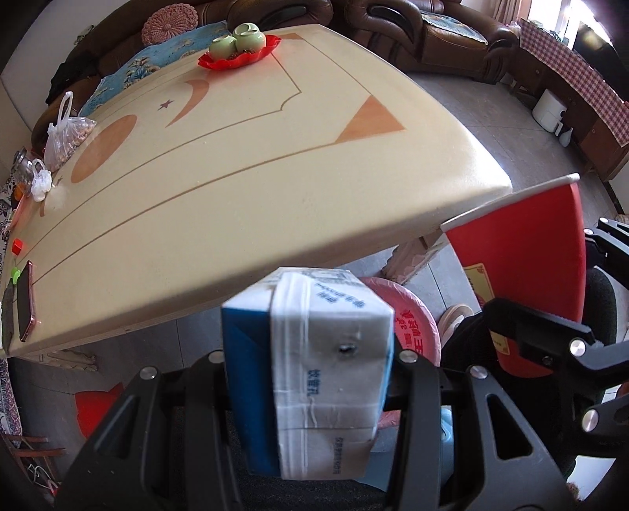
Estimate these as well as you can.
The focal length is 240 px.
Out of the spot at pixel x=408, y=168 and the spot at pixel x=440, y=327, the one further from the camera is the spot at pixel x=440, y=327.
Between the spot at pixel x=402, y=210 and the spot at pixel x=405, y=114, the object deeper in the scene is the spot at pixel x=405, y=114.
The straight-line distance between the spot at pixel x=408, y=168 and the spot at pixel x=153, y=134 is 40 centimetres.
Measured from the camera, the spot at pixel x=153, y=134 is 31 centimetres away.
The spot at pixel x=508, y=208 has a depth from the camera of 7 centimetres.
